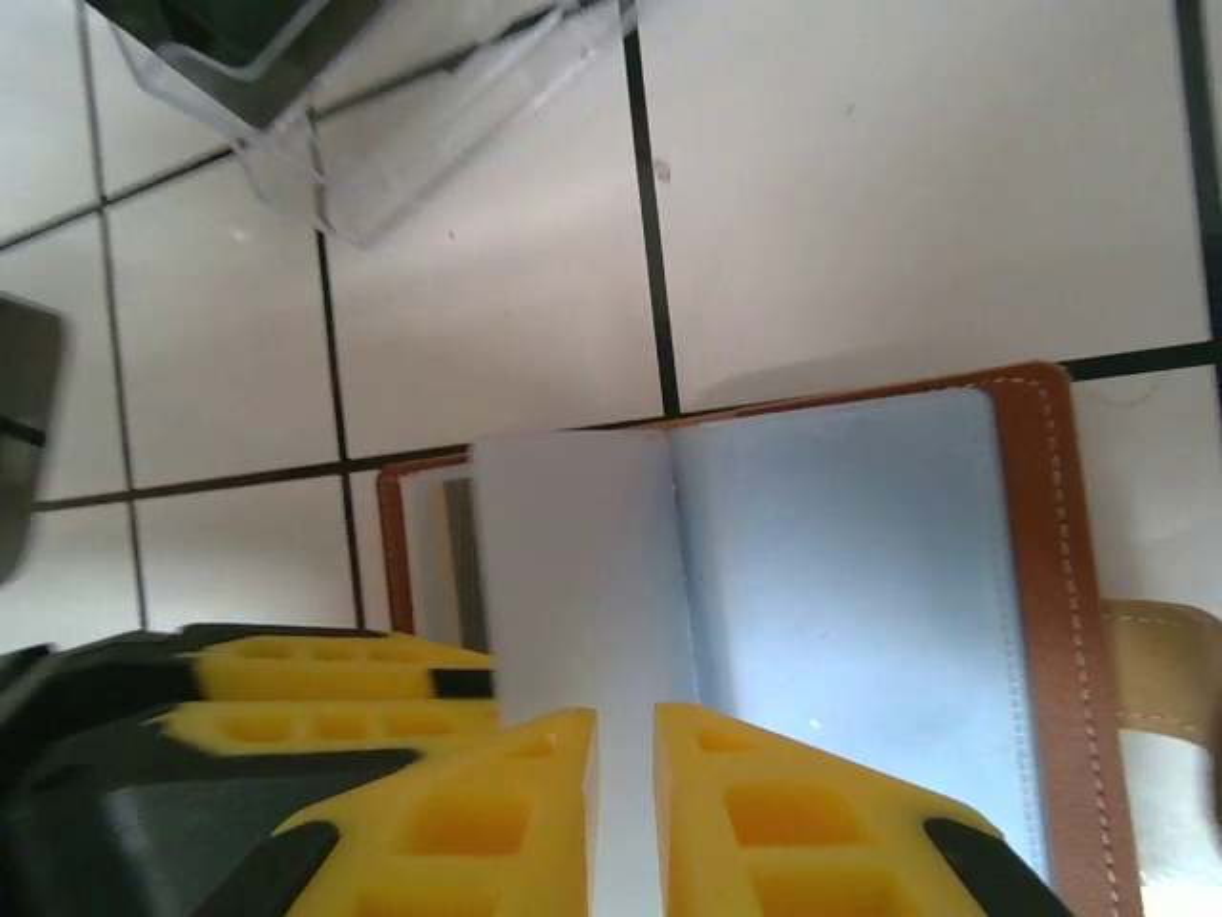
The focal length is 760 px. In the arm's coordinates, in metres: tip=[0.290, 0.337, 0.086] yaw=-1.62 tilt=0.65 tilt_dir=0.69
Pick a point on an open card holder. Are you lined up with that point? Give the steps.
Open card holder: at (841, 574)
Where the gripper would land if lowered vertically: (770, 638)
Gap right in the image ~ 0.013 m
Gap up in the image ~ 0.013 m
Image right, in the arm's axes = (cos(yaw), sin(yaw)) = (cos(-1.62), sin(-1.62)) = (-0.049, -0.999)
Image up, in the arm's axes = (-sin(yaw), cos(yaw)) = (0.999, -0.049)
Move = gap right * image right + gap up * image up = 0.013 * (-0.049, -0.999) + 0.013 * (0.999, -0.049) = (0.012, -0.014) m
Goal = tip + move = (0.290, 0.337) + (0.012, -0.014) = (0.302, 0.323) m
Distance to move = sqrt(0.012**2 + (-0.014)**2) = 0.018 m
Lined up (within 0.02 m)? 0.018 < 0.02, so yes
